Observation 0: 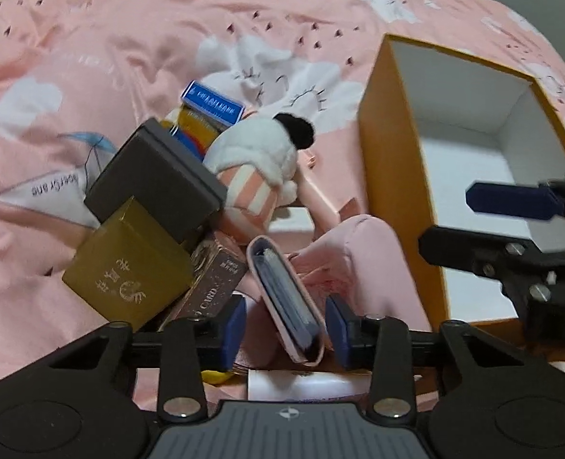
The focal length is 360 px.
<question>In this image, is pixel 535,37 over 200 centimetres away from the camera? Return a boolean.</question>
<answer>false</answer>
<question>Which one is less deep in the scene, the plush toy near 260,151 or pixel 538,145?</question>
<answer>plush toy near 260,151</answer>
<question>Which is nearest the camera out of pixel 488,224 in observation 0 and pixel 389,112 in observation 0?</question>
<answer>pixel 389,112 in observation 0</answer>
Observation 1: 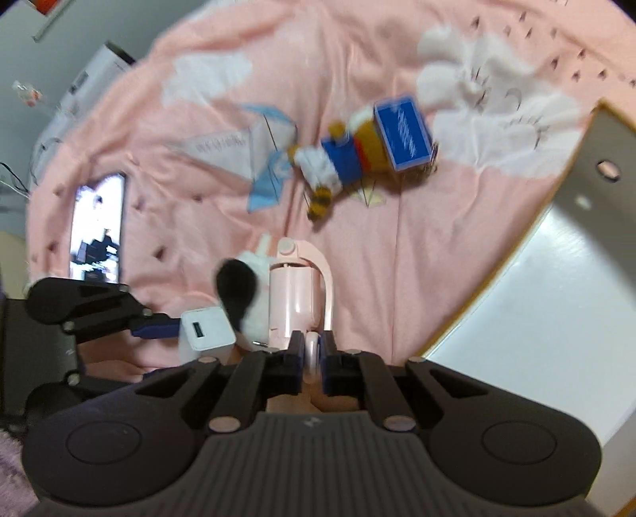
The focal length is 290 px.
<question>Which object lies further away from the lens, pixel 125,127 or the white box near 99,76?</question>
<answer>white box near 99,76</answer>
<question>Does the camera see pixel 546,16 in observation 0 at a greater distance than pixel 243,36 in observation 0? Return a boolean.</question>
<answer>true</answer>
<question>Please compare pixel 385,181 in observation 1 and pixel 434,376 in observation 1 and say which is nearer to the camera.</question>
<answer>pixel 434,376 in observation 1</answer>
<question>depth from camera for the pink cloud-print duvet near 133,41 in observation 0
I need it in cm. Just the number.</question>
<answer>31.6</answer>
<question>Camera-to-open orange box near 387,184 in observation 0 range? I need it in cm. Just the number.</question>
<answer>29.5</answer>
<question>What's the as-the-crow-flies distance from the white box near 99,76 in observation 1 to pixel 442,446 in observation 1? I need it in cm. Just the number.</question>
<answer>90.5</answer>
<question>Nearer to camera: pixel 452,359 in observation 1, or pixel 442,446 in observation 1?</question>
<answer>pixel 442,446 in observation 1</answer>
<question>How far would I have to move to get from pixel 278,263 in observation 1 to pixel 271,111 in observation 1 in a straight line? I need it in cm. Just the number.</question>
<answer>17.2</answer>
